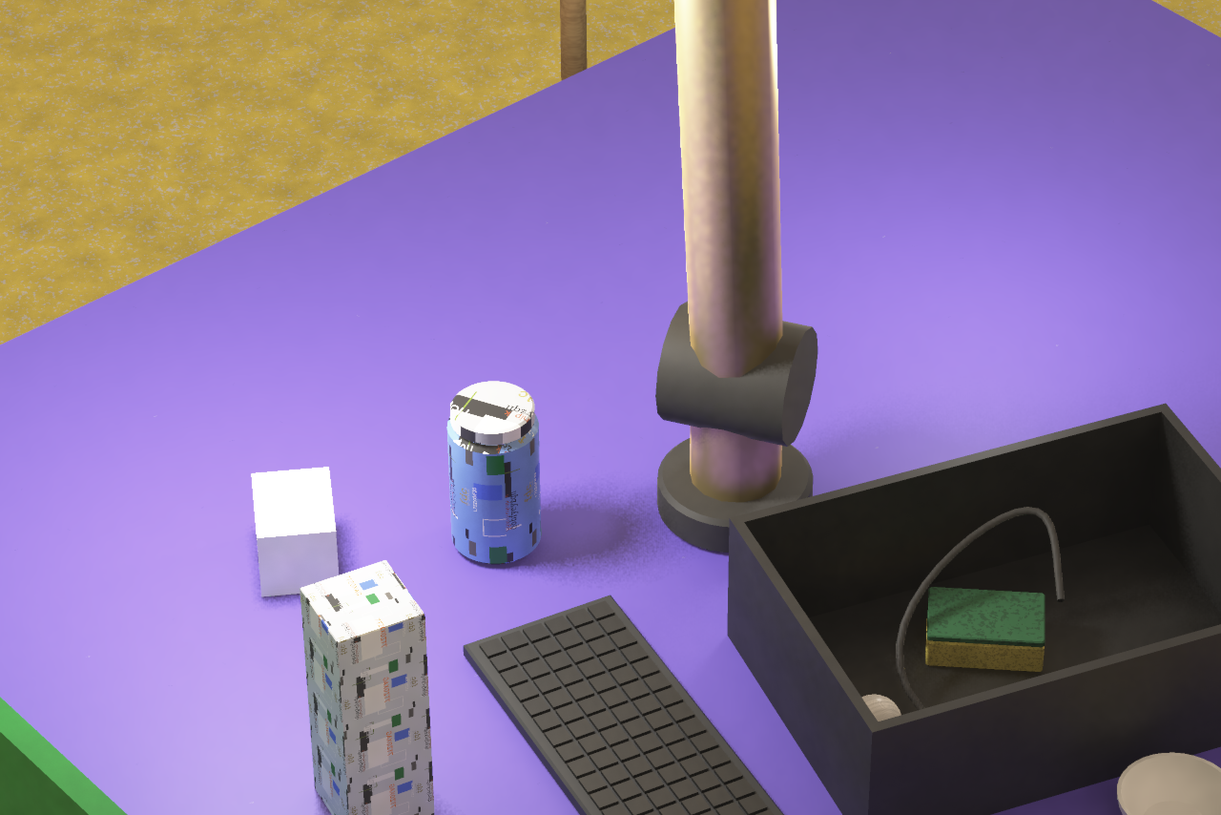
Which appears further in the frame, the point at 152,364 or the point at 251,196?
the point at 251,196

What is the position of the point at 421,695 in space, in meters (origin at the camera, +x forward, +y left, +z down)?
(2.713, 0.138, 0.209)

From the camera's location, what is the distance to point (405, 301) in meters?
3.301

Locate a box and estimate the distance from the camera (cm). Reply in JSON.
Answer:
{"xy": [368, 694], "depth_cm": 268.7}

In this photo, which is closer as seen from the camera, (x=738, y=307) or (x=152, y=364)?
(x=738, y=307)

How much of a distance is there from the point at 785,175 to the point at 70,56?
1854mm

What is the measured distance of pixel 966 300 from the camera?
3.298m

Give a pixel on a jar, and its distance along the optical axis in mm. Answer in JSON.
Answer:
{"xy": [494, 472], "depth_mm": 2952}

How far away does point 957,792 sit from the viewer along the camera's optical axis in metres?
2.760

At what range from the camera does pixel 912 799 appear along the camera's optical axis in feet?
9.005

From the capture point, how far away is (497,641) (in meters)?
2.919

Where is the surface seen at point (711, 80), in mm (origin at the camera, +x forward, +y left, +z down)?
(2728, -74, -239)

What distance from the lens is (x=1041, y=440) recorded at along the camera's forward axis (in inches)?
116.10

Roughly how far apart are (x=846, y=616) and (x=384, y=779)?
1.404ft

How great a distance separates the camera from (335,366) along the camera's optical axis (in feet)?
10.585

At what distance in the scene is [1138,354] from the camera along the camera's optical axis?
10.611ft

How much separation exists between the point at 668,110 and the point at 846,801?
964 millimetres

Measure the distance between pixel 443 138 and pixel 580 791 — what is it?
0.903m
